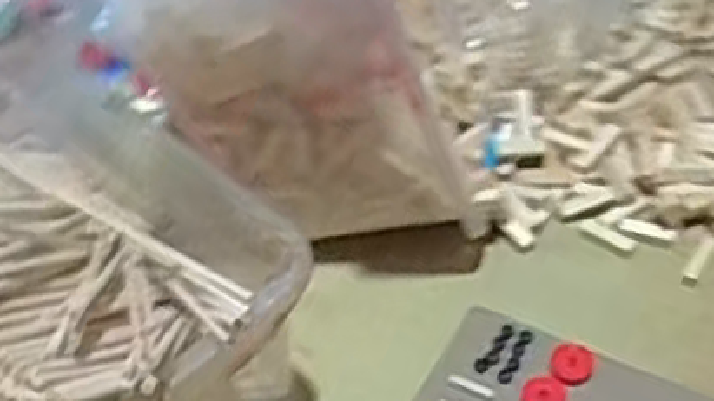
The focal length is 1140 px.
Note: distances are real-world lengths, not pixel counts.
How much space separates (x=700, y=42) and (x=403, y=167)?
1.024ft

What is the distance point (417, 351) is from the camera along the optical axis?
75.5 cm

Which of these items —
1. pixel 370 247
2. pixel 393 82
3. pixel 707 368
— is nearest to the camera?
pixel 393 82

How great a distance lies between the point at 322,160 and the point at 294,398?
0.496 ft

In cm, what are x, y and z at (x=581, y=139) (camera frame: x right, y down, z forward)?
(16.6, -4.5, 84.0)

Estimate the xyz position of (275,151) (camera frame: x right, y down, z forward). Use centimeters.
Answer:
(-4.9, -2.9, 71.2)

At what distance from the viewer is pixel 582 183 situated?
82.4 cm

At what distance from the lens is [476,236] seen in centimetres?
78.0

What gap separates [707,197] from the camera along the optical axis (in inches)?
31.50

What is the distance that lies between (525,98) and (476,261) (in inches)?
5.28

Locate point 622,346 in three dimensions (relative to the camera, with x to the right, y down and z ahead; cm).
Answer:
(17.6, 9.6, 74.2)

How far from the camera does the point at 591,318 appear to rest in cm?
75.7

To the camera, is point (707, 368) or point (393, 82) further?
point (707, 368)

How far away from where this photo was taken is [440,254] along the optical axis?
0.795m

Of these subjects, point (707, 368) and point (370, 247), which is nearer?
point (707, 368)

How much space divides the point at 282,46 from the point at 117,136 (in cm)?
14.8

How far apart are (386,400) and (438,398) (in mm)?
34

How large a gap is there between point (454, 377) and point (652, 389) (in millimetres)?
130

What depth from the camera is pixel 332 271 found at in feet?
2.612

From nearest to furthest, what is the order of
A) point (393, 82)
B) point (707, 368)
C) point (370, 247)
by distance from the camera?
1. point (393, 82)
2. point (707, 368)
3. point (370, 247)

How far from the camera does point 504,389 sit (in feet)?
2.389

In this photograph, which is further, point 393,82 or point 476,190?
point 476,190

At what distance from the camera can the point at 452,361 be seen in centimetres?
74.7
